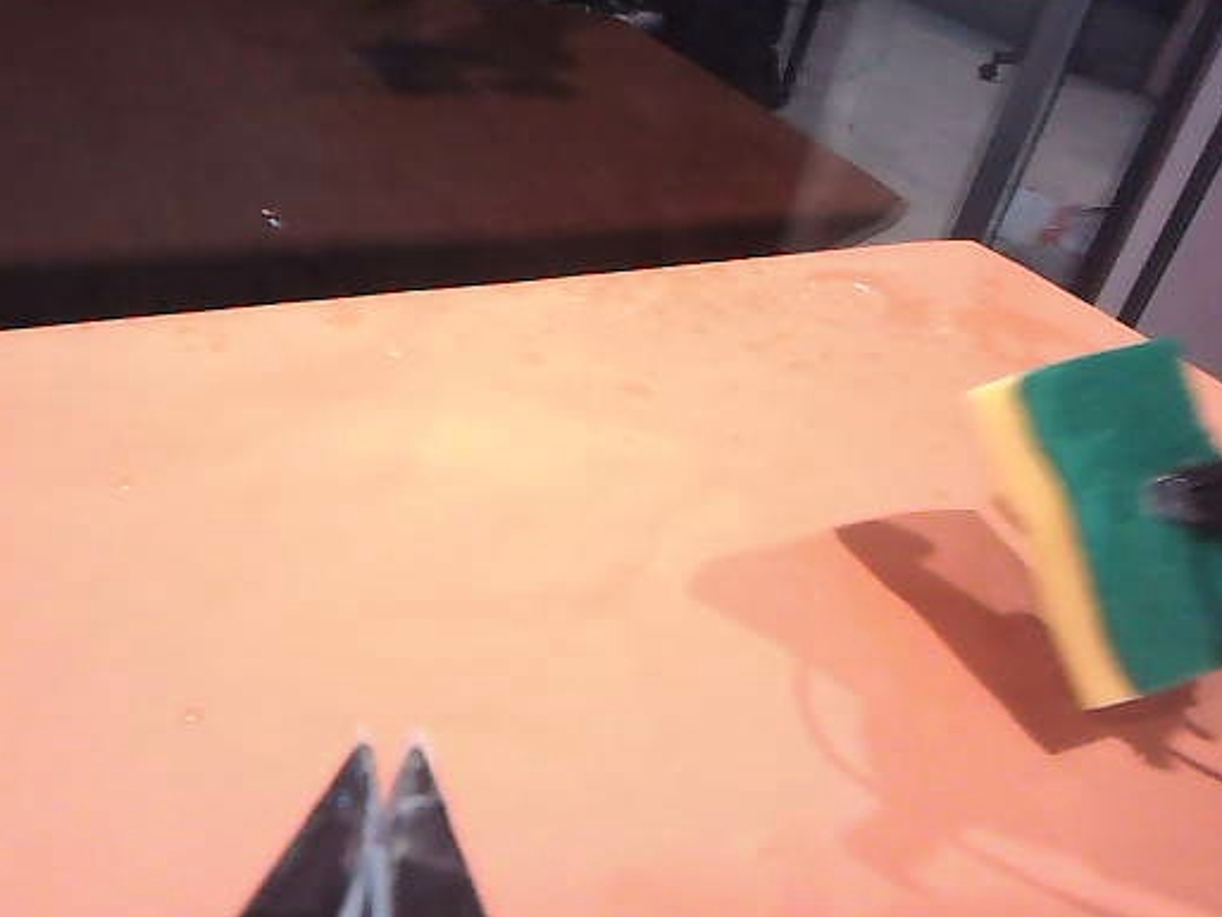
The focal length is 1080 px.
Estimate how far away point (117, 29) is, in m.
0.821
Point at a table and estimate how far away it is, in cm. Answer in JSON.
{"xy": [189, 565], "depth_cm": 36.2}
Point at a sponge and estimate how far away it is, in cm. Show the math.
Location: (1113, 522)
Opposite edges: (1076, 358), (1180, 687)
Size in the image = sqrt((1180 - 1076)^2 + (687 - 358)^2) = 345 px
True size ≈ 9.9 cm
Depth = focal length * true size / size in the image = 1080 * 9.9 / 345 = 31.0 cm
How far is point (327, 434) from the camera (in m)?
0.433
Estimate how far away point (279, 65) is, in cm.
81.3
